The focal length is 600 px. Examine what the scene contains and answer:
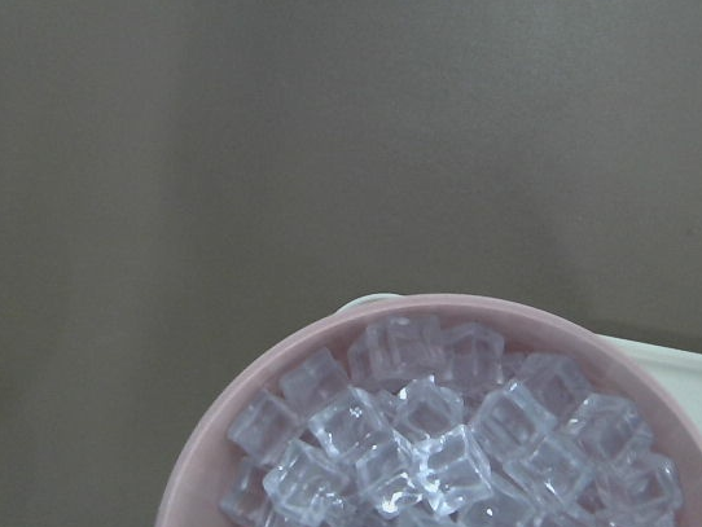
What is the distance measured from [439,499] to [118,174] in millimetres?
224

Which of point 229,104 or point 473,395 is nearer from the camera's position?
point 473,395

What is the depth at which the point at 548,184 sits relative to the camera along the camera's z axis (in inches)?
11.87

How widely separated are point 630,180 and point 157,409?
26.8cm

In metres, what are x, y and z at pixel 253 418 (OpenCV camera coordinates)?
(-0.038, 0.060, 0.233)

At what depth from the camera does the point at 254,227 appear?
0.310 m

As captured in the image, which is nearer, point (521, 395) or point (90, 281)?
point (521, 395)

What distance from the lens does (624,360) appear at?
20.7cm

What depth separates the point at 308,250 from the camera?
308mm

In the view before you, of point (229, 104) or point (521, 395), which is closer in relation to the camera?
point (521, 395)

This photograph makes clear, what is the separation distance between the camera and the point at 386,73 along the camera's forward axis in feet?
1.005

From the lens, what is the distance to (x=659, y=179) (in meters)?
0.298

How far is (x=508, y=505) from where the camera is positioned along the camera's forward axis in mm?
233

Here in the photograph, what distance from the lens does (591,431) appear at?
227mm

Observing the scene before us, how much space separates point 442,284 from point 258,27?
0.538ft

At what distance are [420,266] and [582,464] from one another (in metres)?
0.119

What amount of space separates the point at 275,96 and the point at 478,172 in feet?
0.367

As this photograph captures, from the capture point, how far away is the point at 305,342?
226 millimetres

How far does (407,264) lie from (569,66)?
12.9cm

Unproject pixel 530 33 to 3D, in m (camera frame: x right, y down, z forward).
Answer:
(0.091, -0.117, 0.302)

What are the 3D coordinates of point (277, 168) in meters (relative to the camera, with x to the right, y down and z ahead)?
(-0.038, -0.049, 0.309)
